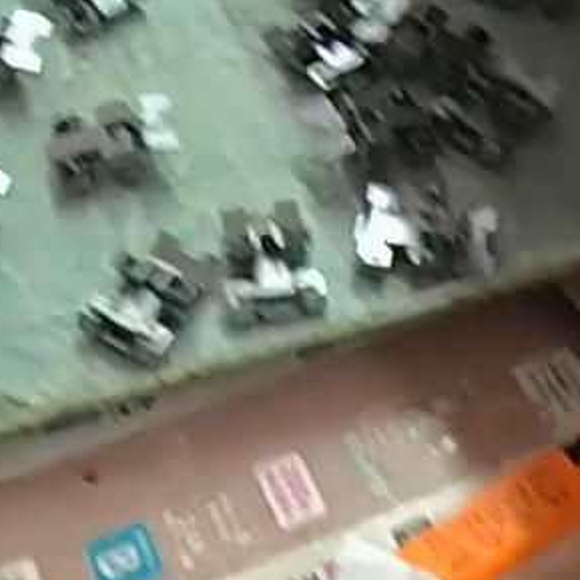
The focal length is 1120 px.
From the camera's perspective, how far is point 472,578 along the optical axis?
32.8cm

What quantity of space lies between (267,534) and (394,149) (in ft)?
0.478

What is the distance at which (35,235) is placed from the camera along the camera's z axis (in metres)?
0.400

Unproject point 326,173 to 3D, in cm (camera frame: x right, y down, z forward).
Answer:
(1.3, -4.2, 41.0)

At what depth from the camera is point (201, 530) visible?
1.135 feet

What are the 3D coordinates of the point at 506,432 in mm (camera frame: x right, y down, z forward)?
(72, 47, 368)

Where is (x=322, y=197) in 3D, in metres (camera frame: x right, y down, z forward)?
(0.012, -0.033, 0.403)

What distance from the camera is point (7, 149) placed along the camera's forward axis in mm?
420

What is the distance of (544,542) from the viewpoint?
339mm

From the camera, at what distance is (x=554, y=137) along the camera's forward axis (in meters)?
0.417

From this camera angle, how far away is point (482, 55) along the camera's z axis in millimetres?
429

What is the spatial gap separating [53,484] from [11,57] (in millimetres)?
171

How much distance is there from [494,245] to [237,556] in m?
0.137

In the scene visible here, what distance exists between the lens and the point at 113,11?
1.500 feet

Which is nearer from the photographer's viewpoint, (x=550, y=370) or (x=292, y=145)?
(x=550, y=370)

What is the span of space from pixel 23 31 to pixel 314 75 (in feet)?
0.374

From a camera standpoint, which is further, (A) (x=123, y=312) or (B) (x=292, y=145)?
(B) (x=292, y=145)

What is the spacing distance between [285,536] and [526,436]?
0.285ft

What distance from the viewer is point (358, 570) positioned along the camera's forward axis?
1.025 ft

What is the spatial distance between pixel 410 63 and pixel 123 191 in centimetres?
12.0
